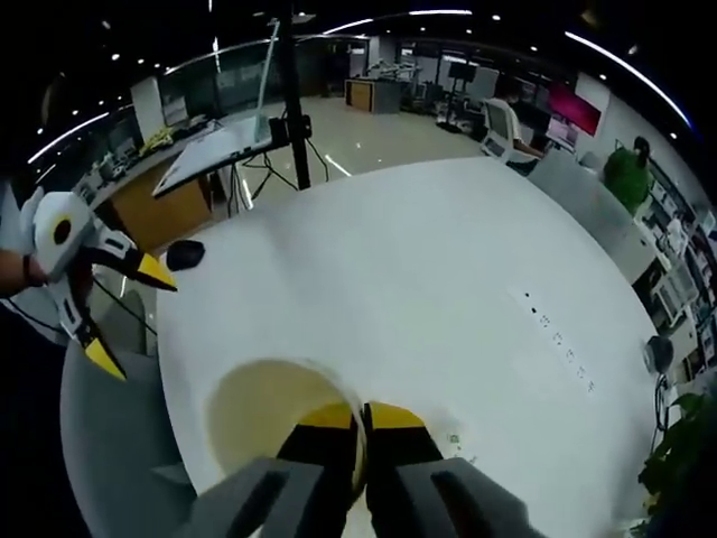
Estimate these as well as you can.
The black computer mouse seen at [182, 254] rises 0.030 m from the work surface.
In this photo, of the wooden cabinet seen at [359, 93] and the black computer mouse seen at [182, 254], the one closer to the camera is the black computer mouse.
